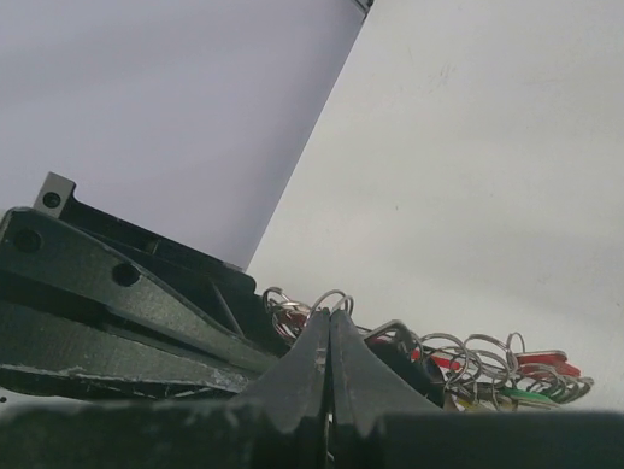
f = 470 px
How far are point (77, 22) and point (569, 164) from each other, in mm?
That's roughly 694 mm.
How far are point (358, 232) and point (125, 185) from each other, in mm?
That's roughly 401 mm.
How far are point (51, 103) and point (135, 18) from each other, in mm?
That's roughly 184 mm.
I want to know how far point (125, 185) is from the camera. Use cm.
The depth is 78.7 cm.
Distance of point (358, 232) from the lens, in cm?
64.6 cm, roughly.
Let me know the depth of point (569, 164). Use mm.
Its depth is about 443 mm.
